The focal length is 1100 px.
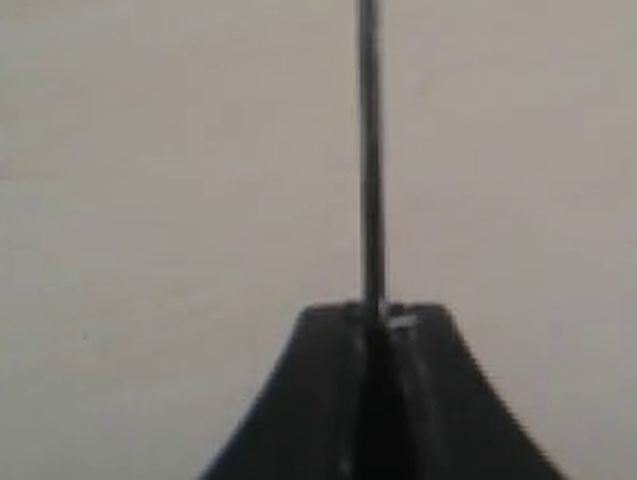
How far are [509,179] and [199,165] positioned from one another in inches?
3.23

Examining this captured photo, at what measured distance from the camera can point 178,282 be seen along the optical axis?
0.939 feet

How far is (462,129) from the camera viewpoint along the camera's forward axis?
0.292m

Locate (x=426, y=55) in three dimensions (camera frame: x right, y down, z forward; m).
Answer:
(0.030, -0.051, 0.301)

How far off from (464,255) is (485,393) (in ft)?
0.609

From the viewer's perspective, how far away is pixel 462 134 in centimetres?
29.2

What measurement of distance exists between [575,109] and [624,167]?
2.0 cm

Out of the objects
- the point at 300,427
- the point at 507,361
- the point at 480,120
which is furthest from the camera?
the point at 480,120

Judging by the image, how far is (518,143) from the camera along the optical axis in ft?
0.949

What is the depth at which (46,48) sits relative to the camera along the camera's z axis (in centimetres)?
31.2

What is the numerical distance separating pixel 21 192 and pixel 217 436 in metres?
0.084

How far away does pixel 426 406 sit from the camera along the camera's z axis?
0.309ft

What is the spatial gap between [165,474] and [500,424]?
19.1cm

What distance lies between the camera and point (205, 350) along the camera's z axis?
0.280m

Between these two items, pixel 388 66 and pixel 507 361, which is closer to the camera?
pixel 507 361

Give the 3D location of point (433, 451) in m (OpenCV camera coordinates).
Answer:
(0.009, 0.016, 0.088)

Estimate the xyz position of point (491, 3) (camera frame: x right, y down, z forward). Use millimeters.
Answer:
(49, -66, 304)

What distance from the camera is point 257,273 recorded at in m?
0.285

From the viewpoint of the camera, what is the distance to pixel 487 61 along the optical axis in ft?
0.978

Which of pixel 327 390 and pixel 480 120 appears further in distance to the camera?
pixel 480 120

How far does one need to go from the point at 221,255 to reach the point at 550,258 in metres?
0.083

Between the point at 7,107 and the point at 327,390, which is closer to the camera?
the point at 327,390

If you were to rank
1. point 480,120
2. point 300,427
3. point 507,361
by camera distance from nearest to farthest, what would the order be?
point 300,427
point 507,361
point 480,120
